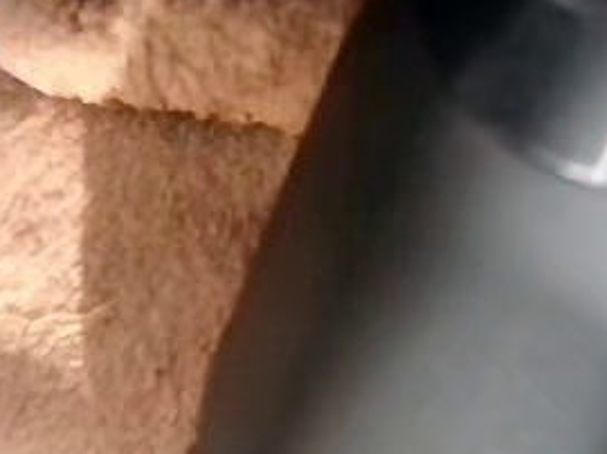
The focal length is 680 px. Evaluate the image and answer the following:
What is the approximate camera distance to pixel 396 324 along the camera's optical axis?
0.06m

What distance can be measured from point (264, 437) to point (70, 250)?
0.105 feet

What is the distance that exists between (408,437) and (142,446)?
0.118ft

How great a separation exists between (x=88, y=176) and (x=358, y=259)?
3.5 cm

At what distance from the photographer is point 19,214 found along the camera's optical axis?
81 millimetres

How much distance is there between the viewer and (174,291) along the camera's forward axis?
79mm

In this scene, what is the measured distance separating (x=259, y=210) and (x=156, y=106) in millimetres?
16

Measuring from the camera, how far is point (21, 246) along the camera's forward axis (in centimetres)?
8.2

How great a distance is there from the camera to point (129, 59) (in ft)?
0.23

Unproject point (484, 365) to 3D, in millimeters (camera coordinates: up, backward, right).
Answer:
(-11, -61, 15)

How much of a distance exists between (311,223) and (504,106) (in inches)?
0.82

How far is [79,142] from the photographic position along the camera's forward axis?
0.08m

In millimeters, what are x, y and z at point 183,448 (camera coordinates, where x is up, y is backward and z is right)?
(-26, -82, -15)

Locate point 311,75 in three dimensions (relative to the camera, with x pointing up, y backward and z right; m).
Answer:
(0.016, -0.072, 0.001)

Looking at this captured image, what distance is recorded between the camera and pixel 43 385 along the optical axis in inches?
3.37

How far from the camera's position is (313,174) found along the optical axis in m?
0.07

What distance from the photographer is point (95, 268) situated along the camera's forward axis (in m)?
0.08
